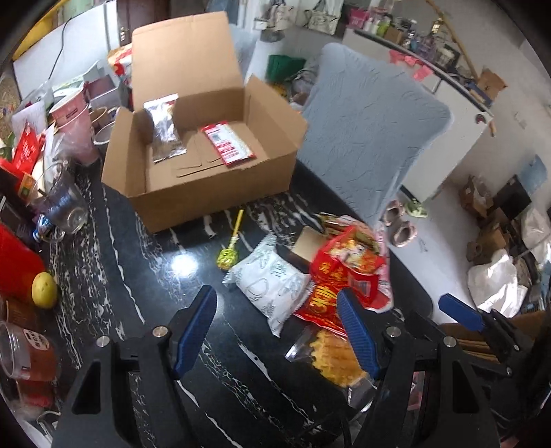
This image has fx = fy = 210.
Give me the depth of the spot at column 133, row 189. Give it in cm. Roughly 22.9 cm.
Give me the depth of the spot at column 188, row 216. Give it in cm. Roughly 28.0 cm.
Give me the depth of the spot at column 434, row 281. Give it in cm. Roughly 110.7 cm.
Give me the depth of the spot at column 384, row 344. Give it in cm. Roughly 6.7 cm.
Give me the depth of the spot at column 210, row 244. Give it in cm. Roughly 27.9 cm.
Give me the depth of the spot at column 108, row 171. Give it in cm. Roughly 18.4 cm.
